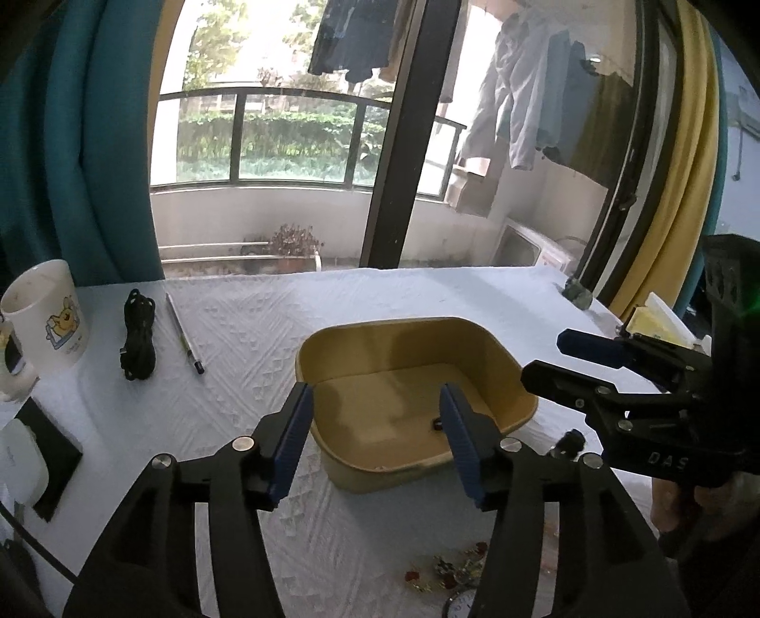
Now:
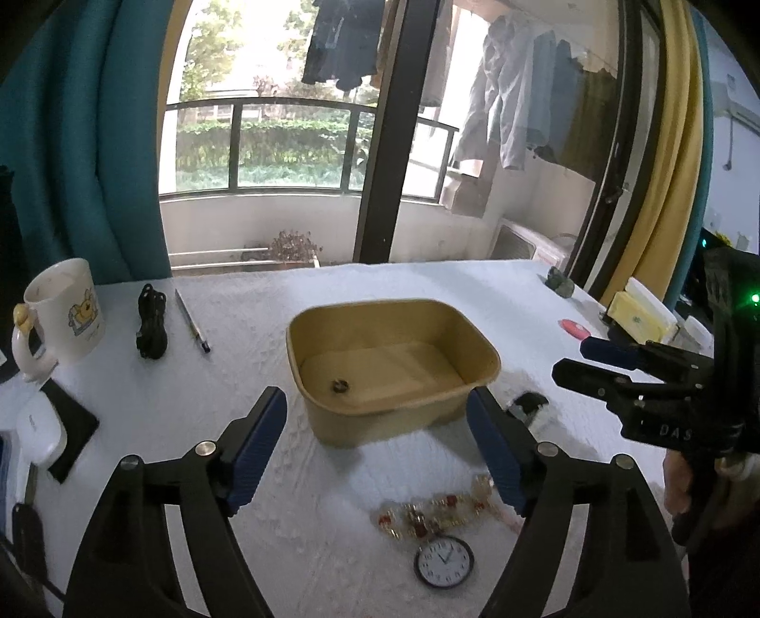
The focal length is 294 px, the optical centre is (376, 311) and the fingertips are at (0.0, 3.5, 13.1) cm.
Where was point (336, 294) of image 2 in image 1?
[345, 301]
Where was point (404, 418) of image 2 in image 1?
[430, 459]
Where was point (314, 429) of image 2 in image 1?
[328, 471]
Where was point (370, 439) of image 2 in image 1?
[392, 484]
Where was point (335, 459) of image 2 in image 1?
[353, 507]
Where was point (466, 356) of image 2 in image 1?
[496, 382]
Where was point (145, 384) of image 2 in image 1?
[131, 411]
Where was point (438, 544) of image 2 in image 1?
[467, 595]
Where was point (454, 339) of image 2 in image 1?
[482, 362]
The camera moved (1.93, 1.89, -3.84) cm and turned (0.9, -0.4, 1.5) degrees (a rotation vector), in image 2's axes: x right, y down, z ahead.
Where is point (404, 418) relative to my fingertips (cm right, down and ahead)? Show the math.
Match in image 1: (430, 459)
Lens distortion: too large to triangulate
Depth ≈ 18.9 cm
Right of the camera ≈ 2.0 cm
Down from the camera ≈ 7.2 cm
From the fingertips = (right, down, depth) - fingertips = (2.0, 7.2, 18.9) - (0.0, 3.5, 13.1) = (2.0, 3.7, 5.8) cm
Between the fingers? no
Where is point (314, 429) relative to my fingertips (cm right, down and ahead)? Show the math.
Match in image 1: (328, 471)
Lens distortion: too large to triangulate
Depth ≈ 19.7 cm
Right of the camera ≈ -4.5 cm
Down from the camera ≈ 8.5 cm
From the fingertips = (right, down, depth) - fingertips = (-4.5, 8.5, 19.7) - (0.0, 3.5, 13.1) = (-4.5, 5.0, 6.6) cm
Between the fingers? no
